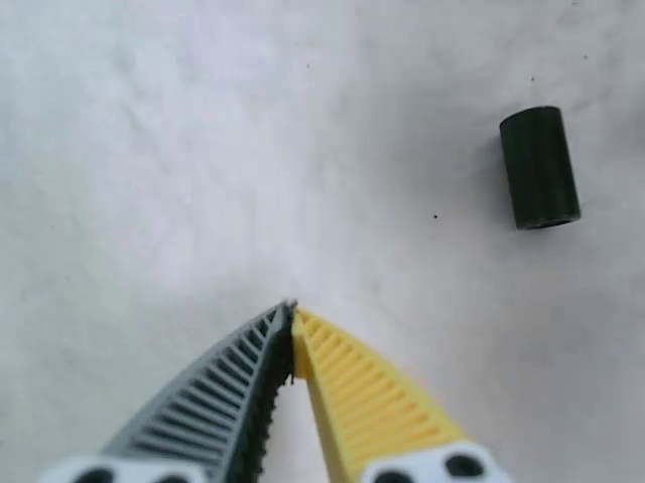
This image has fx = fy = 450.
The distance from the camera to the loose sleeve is 14.0cm.
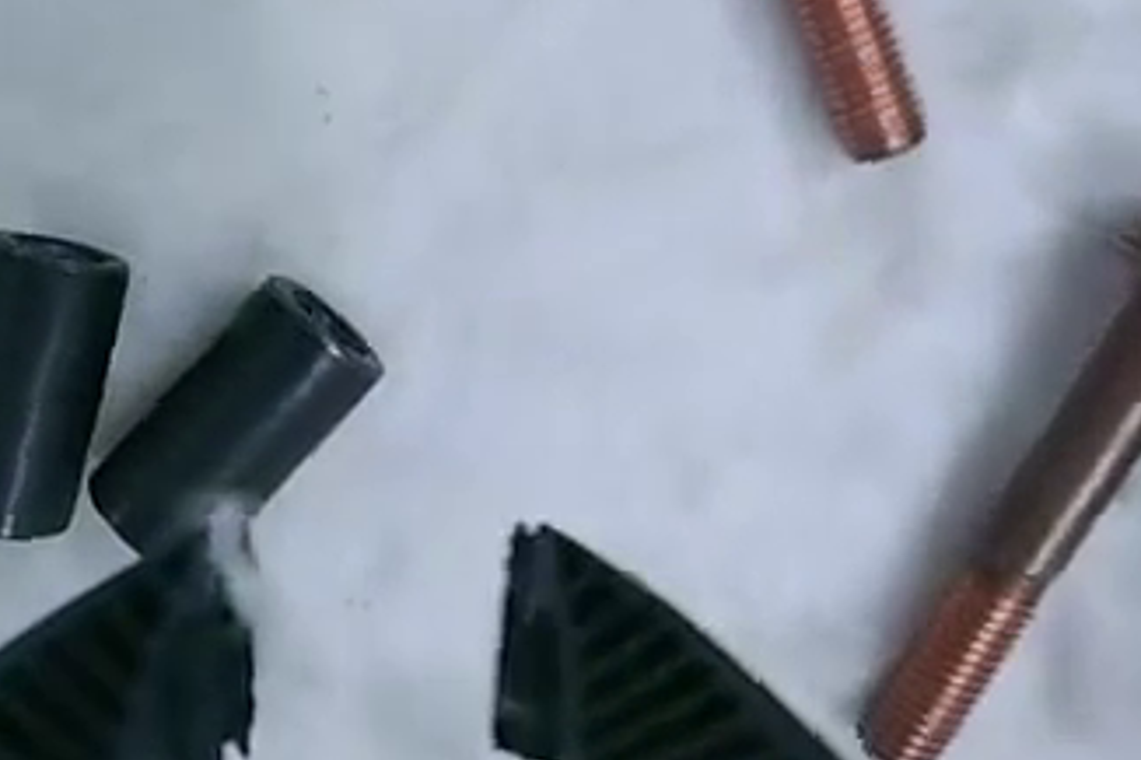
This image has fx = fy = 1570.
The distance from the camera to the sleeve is 18.2cm.
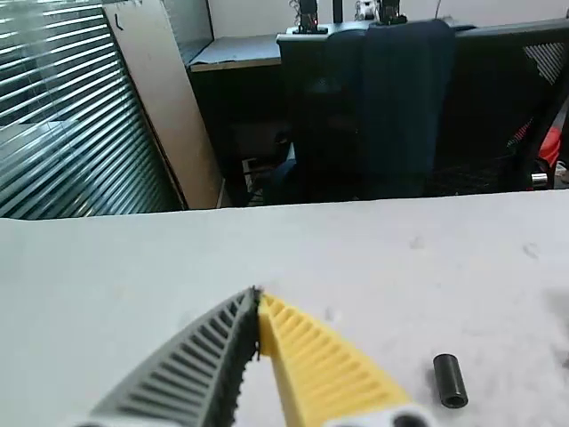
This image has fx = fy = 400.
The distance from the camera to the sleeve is 28.3cm.
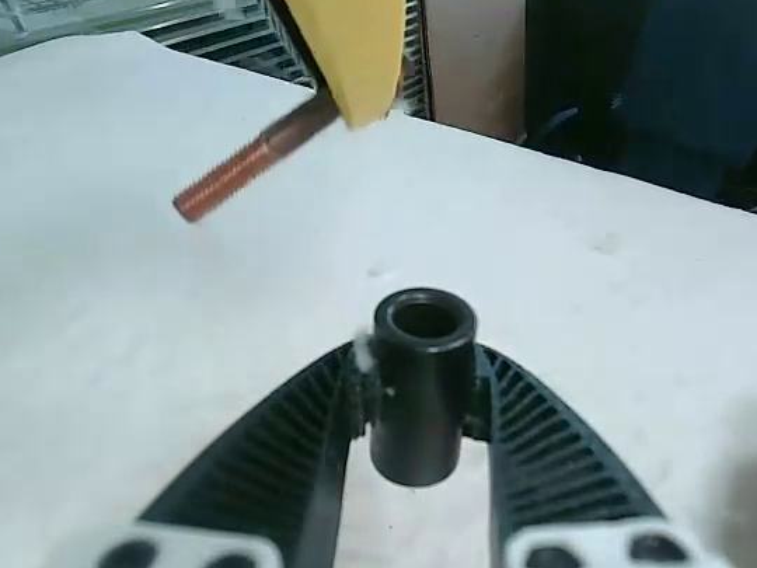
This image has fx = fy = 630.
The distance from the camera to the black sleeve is 12.2cm.
